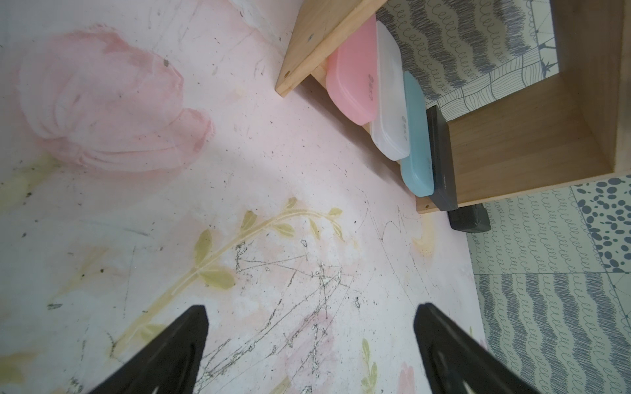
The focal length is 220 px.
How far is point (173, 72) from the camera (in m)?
0.195
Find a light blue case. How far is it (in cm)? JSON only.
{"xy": [417, 173], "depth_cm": 31.2}
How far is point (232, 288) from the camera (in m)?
0.186
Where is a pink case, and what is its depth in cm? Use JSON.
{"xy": [351, 74], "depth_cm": 24.2}
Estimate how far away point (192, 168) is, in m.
0.187
